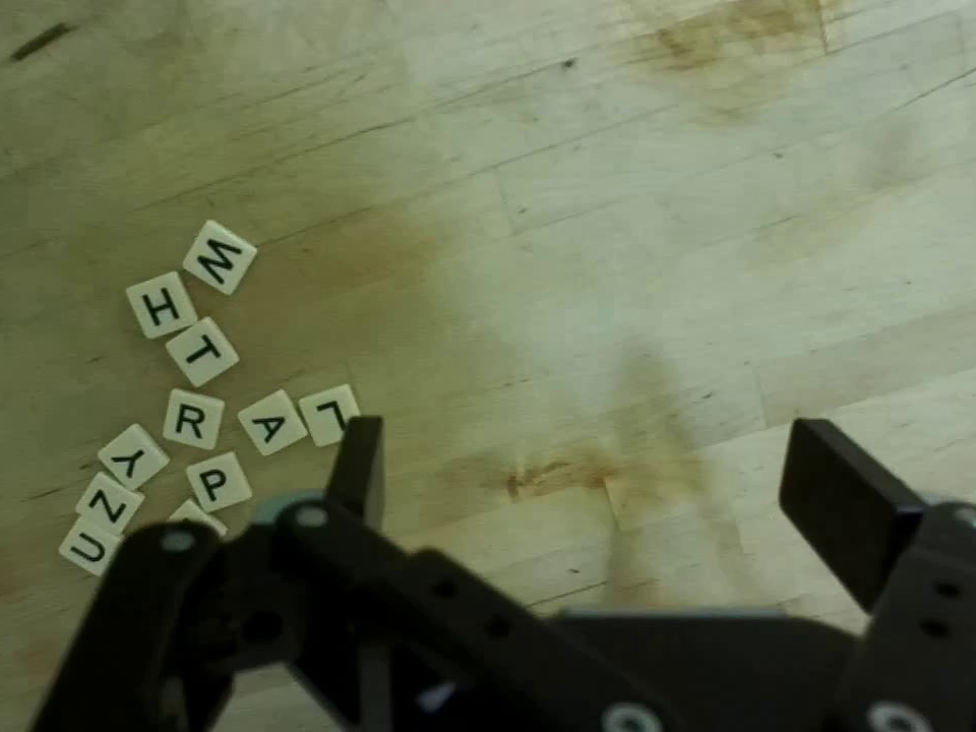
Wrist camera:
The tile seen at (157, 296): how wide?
0.020 metres.
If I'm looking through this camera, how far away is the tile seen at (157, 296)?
0.251 metres.
